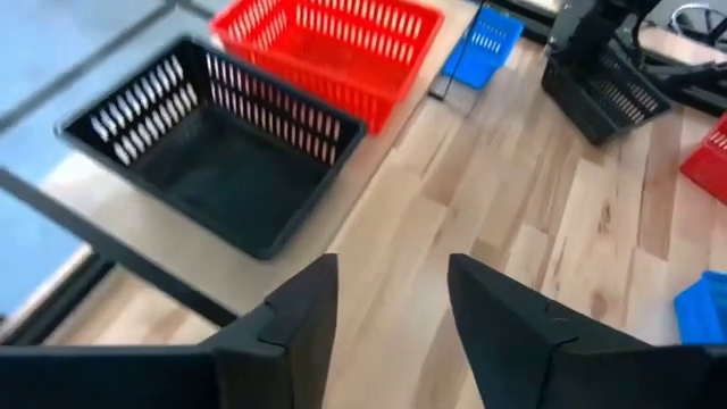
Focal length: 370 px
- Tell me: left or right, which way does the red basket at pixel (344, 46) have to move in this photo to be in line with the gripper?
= right
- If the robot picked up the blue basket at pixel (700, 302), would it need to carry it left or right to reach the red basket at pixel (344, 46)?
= left
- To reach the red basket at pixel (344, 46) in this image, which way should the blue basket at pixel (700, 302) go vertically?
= up
